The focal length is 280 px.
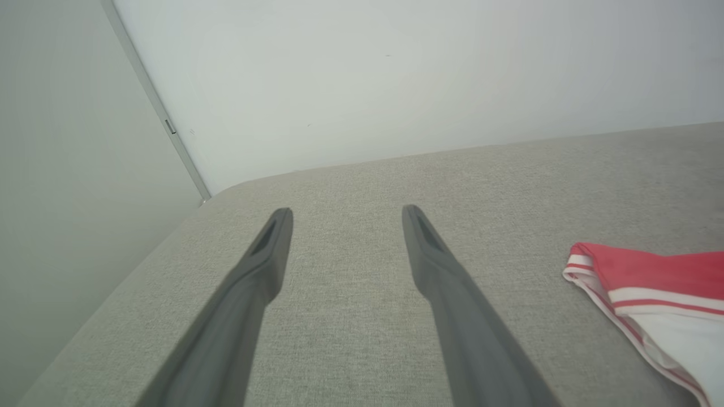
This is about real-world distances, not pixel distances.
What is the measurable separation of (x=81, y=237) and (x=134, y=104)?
30.4cm

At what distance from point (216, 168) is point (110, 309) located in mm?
520

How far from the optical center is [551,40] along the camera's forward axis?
0.53 meters

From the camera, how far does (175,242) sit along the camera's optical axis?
40.1 cm

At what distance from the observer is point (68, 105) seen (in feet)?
1.52

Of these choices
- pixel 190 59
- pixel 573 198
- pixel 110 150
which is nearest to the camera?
pixel 573 198

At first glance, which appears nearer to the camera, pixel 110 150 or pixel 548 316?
pixel 548 316

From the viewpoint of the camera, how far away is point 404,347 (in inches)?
7.91

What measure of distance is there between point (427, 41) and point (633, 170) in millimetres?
415

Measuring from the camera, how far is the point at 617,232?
246mm

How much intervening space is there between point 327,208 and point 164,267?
22.0cm

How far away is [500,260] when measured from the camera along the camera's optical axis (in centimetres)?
24.6

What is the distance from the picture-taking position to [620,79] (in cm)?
55.1

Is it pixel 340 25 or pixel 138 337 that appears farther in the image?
pixel 340 25

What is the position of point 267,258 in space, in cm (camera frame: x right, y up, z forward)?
(-2.9, -1.9, 8.5)

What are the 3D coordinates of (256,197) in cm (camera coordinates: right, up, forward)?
(-17.6, -0.4, 46.1)

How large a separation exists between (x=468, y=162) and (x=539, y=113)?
31.6cm

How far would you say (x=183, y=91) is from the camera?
65.6 centimetres

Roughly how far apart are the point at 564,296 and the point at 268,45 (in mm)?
655

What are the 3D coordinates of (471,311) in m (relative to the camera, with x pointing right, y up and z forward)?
(0.025, -0.027, 0.064)

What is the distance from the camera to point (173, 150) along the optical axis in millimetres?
699

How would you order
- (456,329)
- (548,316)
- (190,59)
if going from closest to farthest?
(456,329) < (548,316) < (190,59)

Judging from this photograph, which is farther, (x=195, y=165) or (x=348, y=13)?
(x=195, y=165)
